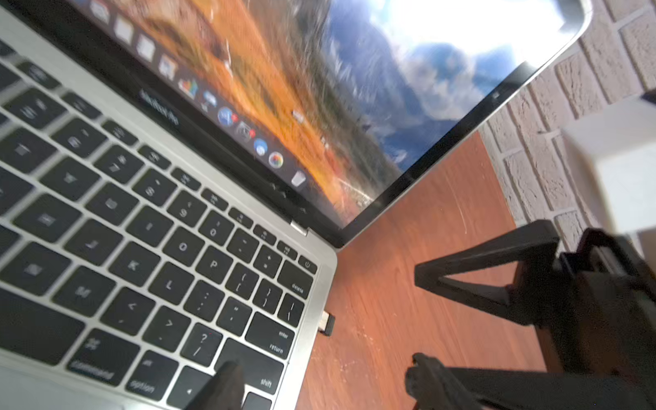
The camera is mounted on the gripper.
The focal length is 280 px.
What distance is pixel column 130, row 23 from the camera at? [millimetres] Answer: Approx. 150 millimetres.
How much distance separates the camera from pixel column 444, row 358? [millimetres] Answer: Approx. 278 millimetres.
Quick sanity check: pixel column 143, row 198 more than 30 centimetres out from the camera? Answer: No.
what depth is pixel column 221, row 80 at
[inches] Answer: Approx. 6.4 inches.
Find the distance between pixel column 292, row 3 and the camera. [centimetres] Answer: Approx. 14.5 centimetres.
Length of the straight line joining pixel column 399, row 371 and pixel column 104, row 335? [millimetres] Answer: Approx. 210 millimetres.
